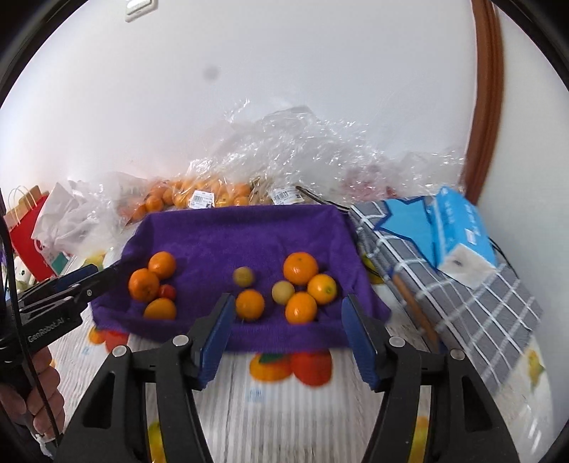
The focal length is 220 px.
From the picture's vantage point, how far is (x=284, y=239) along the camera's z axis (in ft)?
1.08

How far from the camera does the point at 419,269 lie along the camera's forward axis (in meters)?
0.23

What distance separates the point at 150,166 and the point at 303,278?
0.47 m

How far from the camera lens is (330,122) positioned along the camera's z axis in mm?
391

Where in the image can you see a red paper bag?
(25, 228)

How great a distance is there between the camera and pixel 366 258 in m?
0.31

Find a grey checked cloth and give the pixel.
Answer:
(480, 313)

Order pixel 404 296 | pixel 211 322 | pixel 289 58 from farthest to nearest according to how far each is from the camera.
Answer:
pixel 289 58 → pixel 404 296 → pixel 211 322

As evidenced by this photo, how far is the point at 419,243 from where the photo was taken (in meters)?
0.27

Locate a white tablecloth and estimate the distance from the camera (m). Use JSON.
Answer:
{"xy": [249, 399], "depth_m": 0.168}

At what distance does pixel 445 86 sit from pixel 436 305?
48.5cm

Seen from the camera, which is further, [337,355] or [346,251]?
[346,251]

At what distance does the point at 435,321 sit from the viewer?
18.1 cm

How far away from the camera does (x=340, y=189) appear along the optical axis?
0.38 m

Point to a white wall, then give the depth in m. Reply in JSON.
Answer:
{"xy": [249, 71], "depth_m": 0.328}

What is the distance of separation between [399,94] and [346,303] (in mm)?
465

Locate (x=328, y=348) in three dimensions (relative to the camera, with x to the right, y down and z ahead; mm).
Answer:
(40, 107, 200)

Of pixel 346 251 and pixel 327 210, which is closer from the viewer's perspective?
pixel 346 251

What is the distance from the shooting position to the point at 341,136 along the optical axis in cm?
39.5

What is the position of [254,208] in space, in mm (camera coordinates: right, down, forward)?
(-55, -55, 345)

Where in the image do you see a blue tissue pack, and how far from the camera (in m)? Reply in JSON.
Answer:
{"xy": [462, 232], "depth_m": 0.219}

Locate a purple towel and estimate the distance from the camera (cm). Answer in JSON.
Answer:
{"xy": [249, 242], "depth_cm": 32.7}

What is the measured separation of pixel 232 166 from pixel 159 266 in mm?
245
